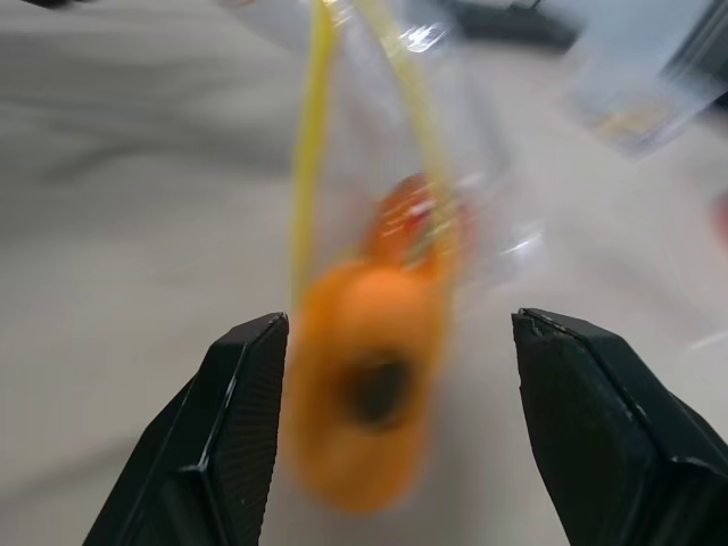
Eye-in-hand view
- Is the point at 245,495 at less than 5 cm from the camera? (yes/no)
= No
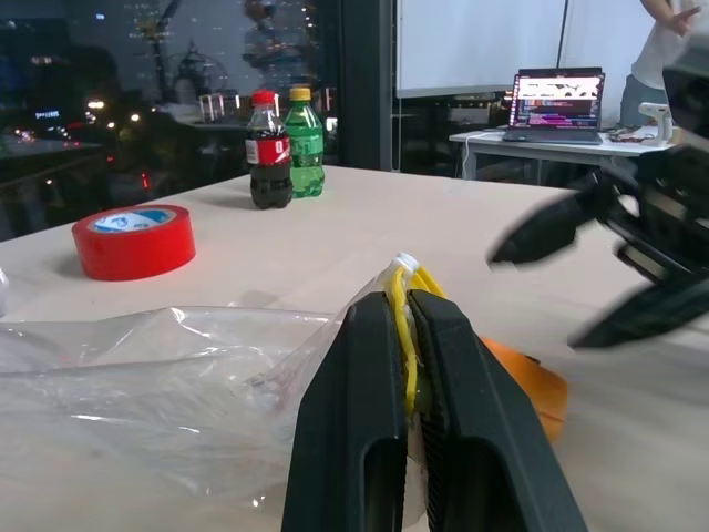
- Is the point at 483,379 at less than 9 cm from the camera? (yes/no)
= Yes
